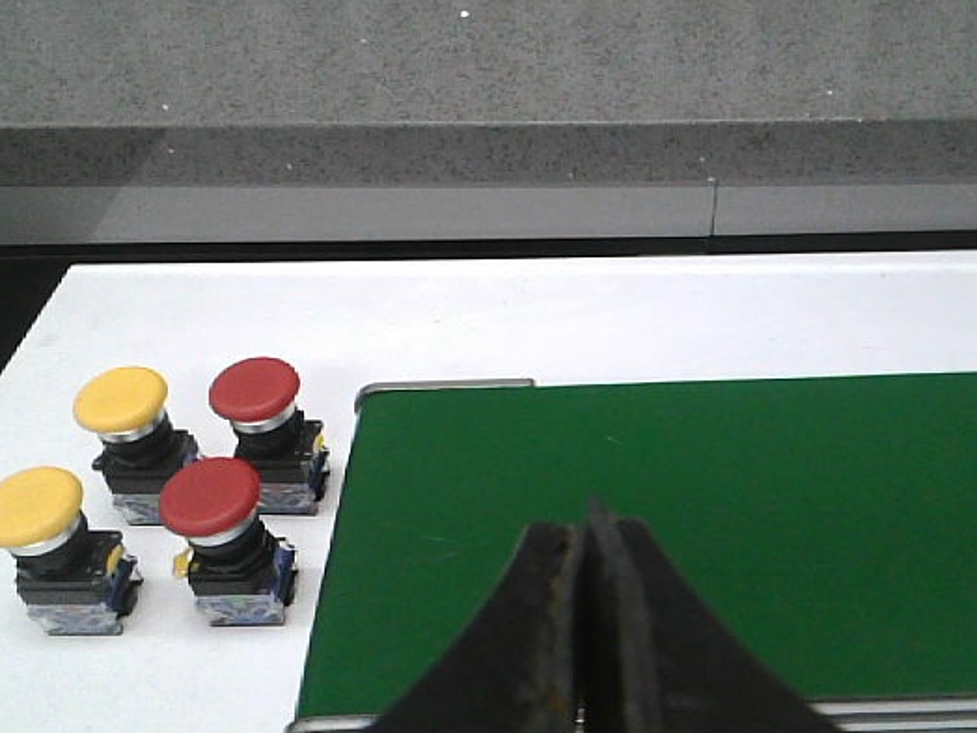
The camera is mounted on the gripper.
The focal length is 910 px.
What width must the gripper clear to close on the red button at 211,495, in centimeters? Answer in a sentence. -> My estimate is 3.7 centimeters.
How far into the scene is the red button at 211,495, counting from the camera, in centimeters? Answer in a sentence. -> I'd say 35.6 centimeters.
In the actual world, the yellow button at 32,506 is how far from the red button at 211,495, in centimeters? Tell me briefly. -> Looks like 6.7 centimeters.
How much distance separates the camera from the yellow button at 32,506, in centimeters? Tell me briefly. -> Somewhere near 35.3 centimeters.
